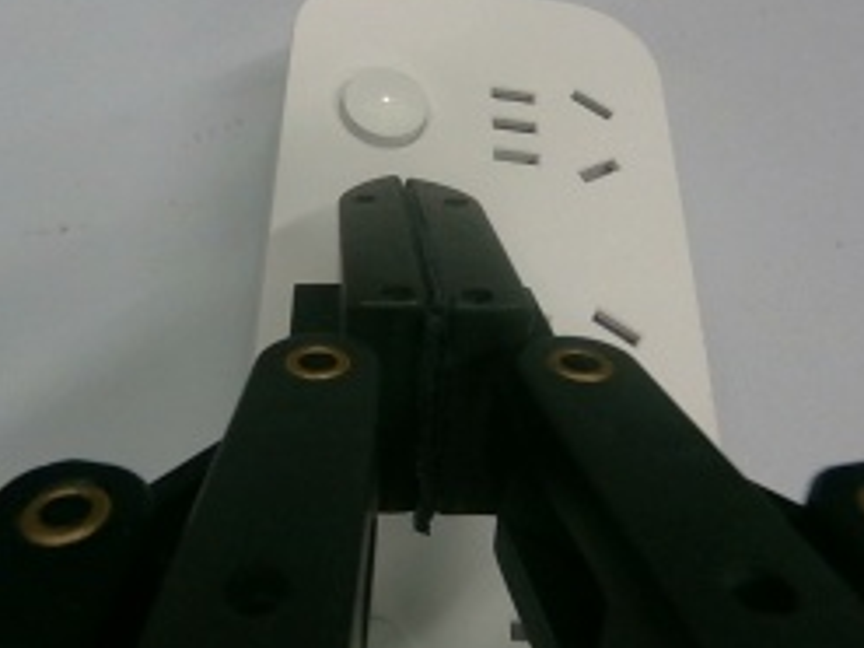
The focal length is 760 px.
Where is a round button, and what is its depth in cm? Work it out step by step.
Position in the image: (386, 103)
Edge pixels: (343, 87), (422, 126)
Apparent size = sqrt((422 - 343)^2 + (126 - 87)^2) = 88 px
Physical size ≈ 1.5 cm
Depth = focal length * physical size / apparent size = 760 * 1.5 / 88 = 13.0 cm
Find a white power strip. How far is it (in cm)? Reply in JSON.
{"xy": [473, 89], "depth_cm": 13.3}
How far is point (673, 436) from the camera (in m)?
0.067
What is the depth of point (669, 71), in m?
0.185
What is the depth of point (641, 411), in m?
0.070
